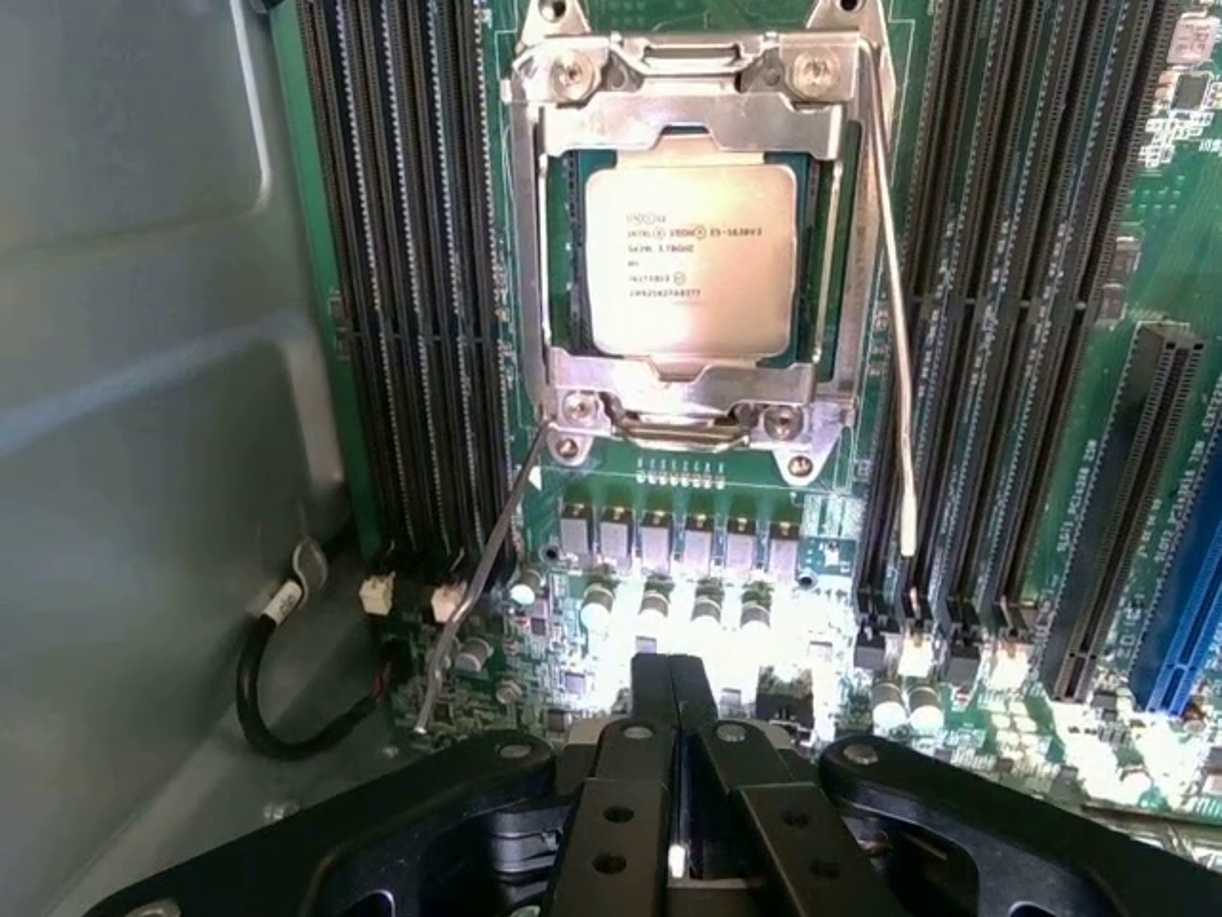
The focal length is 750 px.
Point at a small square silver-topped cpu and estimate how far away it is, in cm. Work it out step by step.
Location: (694, 256)
Edges: (585, 262), (795, 262)
Size in the image = 795 - 585 = 210 px
True size ≈ 4.4 cm
Distance = focal length · true size / size in the image = 750 · 4.4 / 210 = 15.7 cm
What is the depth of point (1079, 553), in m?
0.17
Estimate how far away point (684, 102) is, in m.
0.14
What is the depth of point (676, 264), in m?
0.16
